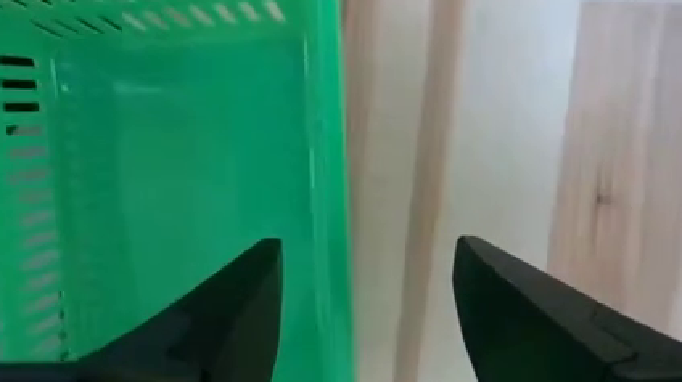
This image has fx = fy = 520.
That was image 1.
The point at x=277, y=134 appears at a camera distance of 16.6 centimeters.
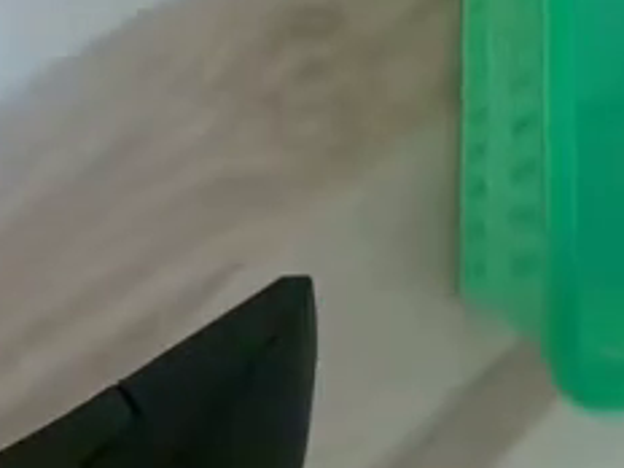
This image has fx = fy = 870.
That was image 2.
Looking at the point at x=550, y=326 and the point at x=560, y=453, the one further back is the point at x=560, y=453.
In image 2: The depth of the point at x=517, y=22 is 13.4 centimeters.
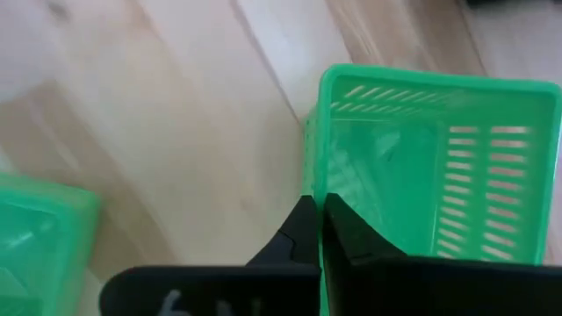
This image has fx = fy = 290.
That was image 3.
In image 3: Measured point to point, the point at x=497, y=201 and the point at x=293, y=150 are 11.0 centimeters apart.
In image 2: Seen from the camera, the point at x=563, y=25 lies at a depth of 11.9 centimeters.
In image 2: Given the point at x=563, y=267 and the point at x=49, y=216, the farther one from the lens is the point at x=49, y=216.
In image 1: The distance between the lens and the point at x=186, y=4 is 13.5 centimeters.
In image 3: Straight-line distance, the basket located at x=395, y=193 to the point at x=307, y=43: 10.5 centimeters.
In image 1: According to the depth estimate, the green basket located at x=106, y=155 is 17.0 centimeters from the camera.
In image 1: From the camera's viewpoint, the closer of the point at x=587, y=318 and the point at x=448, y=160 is the point at x=587, y=318.
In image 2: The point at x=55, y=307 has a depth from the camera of 15.3 centimeters.
